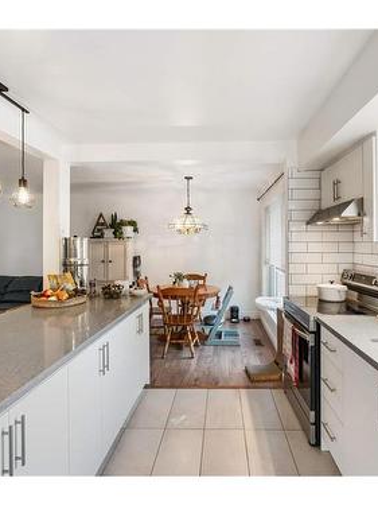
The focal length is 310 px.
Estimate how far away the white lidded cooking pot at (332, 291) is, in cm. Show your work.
Edges: (317, 291), (347, 291)
Real size ≈ 24.9 cm
Apparent size = 347 − 317 = 30 px
Distance = focal length × real size / apparent size = 310 × 24.9 / 30 = 257.3 cm
